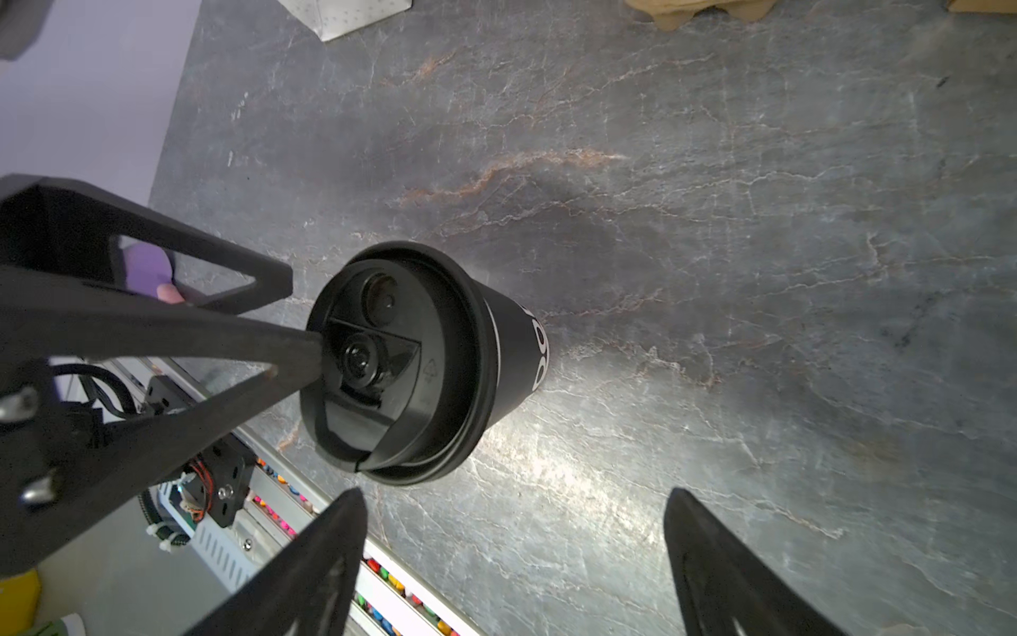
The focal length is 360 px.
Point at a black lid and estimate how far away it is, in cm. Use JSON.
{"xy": [397, 405], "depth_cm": 11.7}
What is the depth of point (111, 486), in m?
0.093
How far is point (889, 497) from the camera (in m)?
0.161
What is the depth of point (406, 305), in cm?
11.8
